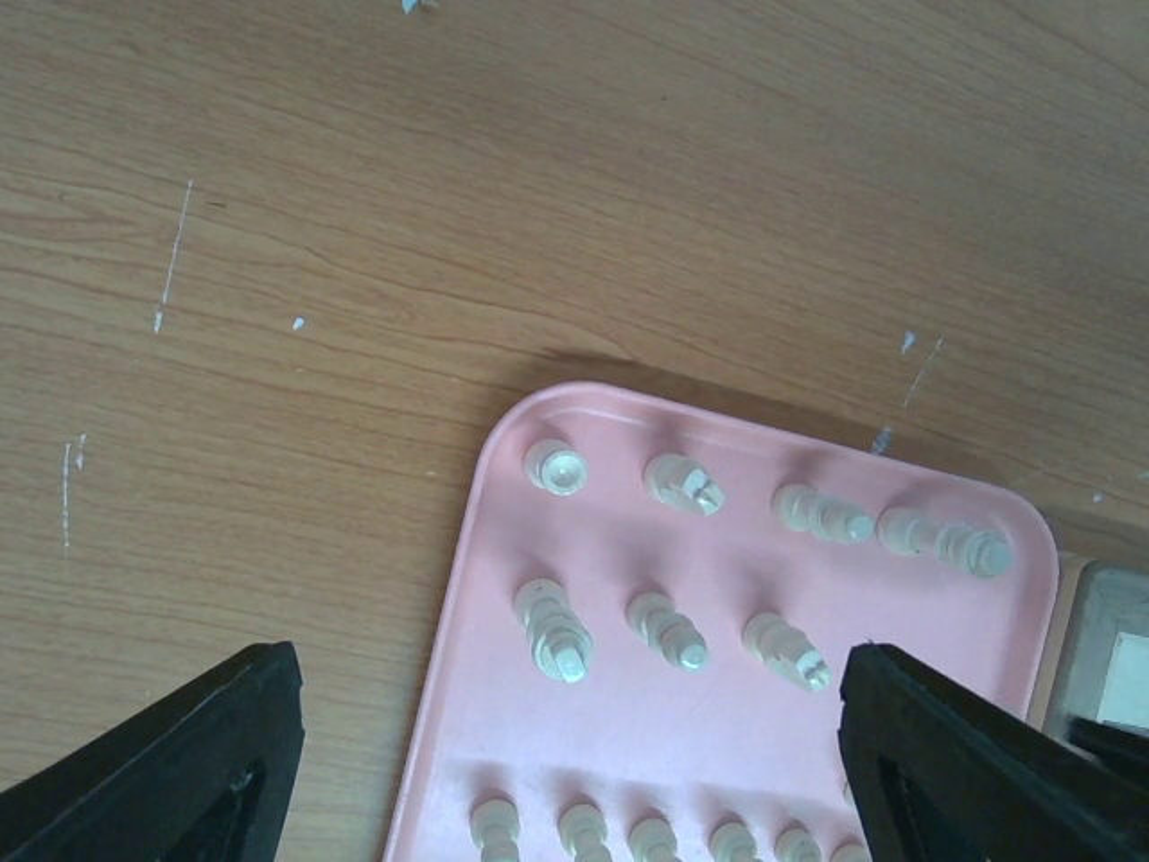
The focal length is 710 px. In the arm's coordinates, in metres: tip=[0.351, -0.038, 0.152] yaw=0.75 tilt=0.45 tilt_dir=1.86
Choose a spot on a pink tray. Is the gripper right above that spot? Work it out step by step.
Pink tray: pixel (649, 737)
Where the gripper would land: (485, 527)
Offset right in the image ~ 0.057 m
Offset up in the image ~ -0.075 m
Image right, in the arm's axes = (cos(yaw), sin(yaw)) = (cos(0.75), sin(0.75)) = (0.732, 0.682)
Image up, in the arm's axes = (-sin(yaw), cos(yaw)) = (-0.682, 0.732)
Move = offset right * image right + offset up * image up = 0.057 * (0.732, 0.682) + (-0.075) * (-0.682, 0.732) = (0.093, -0.016) m
Goal = tip + move = (0.351, -0.038) + (0.093, -0.016) = (0.444, -0.054) m
Distance to move = sqrt(0.093**2 + (-0.016)**2) = 0.094 m
Lined up (within 0.02 m)? 0.094 >= 0.02, so no
